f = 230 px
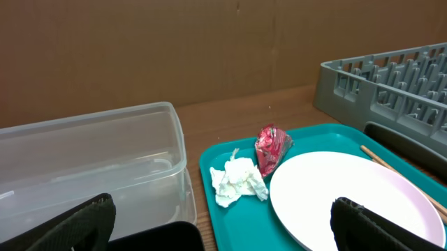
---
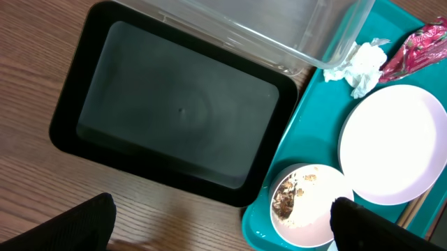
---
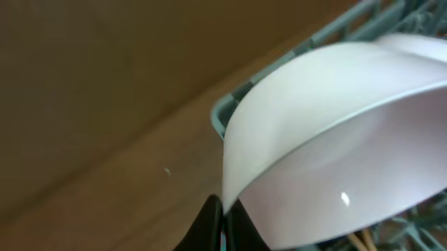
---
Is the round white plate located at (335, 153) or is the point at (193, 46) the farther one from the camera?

The point at (193, 46).

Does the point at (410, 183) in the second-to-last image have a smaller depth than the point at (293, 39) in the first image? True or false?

True.

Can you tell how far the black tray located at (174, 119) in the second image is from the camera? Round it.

0.32 metres.

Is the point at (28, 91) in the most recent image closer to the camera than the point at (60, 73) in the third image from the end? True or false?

True.

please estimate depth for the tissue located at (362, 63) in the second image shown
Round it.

0.31 metres.

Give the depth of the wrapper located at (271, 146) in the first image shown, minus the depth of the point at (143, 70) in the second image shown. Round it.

0.09 metres.

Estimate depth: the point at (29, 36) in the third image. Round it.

0.24 metres.

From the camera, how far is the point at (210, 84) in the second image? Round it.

0.32 metres.

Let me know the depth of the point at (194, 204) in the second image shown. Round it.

0.34 metres.

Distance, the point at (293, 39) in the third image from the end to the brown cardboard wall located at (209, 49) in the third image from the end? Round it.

0.24 metres.

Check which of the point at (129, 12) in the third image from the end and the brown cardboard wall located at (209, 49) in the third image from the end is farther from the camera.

The brown cardboard wall located at (209, 49) in the third image from the end.

